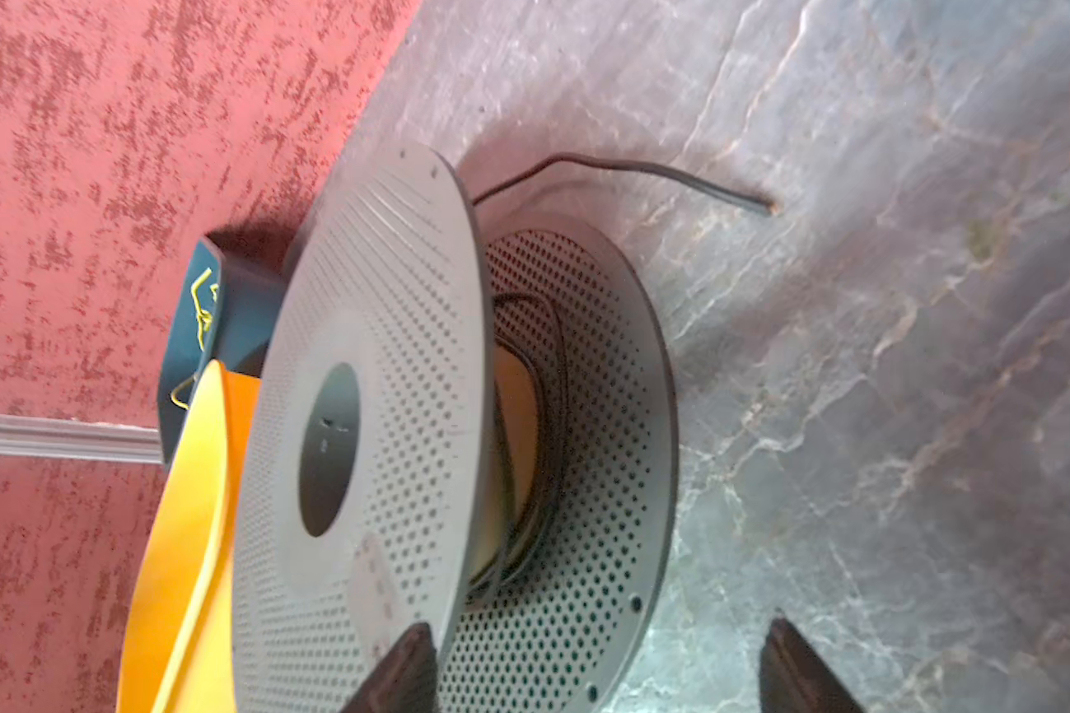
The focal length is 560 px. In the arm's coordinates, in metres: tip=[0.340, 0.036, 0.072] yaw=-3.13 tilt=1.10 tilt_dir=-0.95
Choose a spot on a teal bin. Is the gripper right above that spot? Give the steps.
Teal bin: at (229, 302)
Where the gripper would land: (773, 628)
Error right in the image ≈ -0.375 m
Error up in the image ≈ 0.181 m
Image right, in the arm's axes = (cos(yaw), sin(yaw)) = (cos(-3.13), sin(-3.13)) = (-1.000, -0.012)
Image up, in the arm's axes = (-sin(yaw), cos(yaw)) = (0.012, -1.000)
Move = error right · image right + error up · image up = -0.375 · (-1.000, -0.012) + 0.181 · (0.012, -1.000) = (0.377, -0.176) m
Goal = tip + move = (0.340, 0.036) + (0.377, -0.176) = (0.717, -0.140) m
Length of the move = √(0.377² + (-0.176)²) = 0.416 m
Lined up (within 0.02 m)? 0.416 ≥ 0.02, so no
